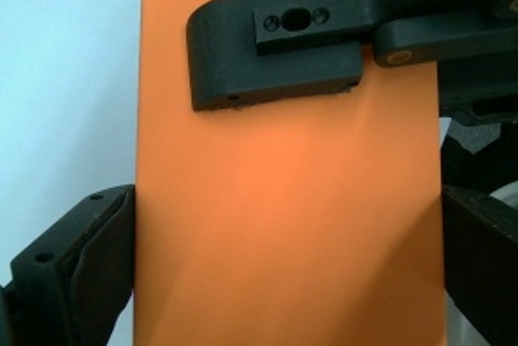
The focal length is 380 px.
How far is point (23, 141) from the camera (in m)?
0.209
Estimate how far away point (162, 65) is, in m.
0.087
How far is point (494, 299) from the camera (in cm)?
7.2
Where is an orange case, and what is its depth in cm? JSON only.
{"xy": [290, 294], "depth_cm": 8.5}
